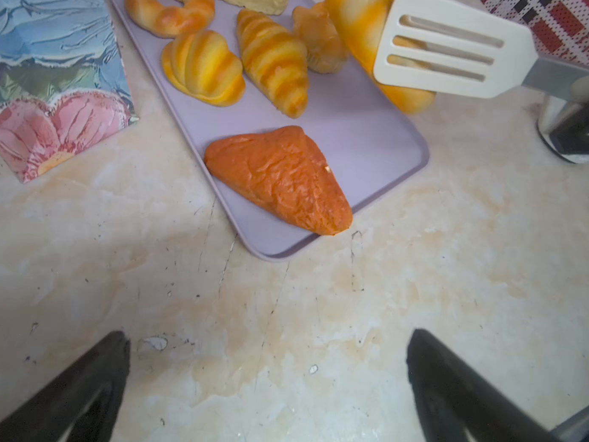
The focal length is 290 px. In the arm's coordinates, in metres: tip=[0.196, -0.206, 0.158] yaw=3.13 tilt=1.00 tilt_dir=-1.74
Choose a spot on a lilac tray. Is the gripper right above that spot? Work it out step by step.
Lilac tray: pixel (375, 130)
Where the gripper would land: (220, 355)
Offset right in the image ≈ 0.175 m
Offset up in the image ≈ 0.229 m
Image right, in the arm's axes = (cos(yaw), sin(yaw)) = (cos(3.13), sin(3.13)) = (-1.000, 0.012)
Image up, in the arm's axes = (-sin(yaw), cos(yaw)) = (-0.012, -1.000)
Move = offset right · image right + offset up · image up = 0.175 · (-1.000, 0.012) + 0.229 · (-0.012, -1.000) = (-0.178, -0.227) m
Target = tip + move = (0.196, -0.206) + (-0.178, -0.227) = (0.018, -0.433) m
Distance to move = √((-0.178)² + (-0.227)²) = 0.288 m
Lined up (within 0.02 m)? 0.288 ≥ 0.02, so no
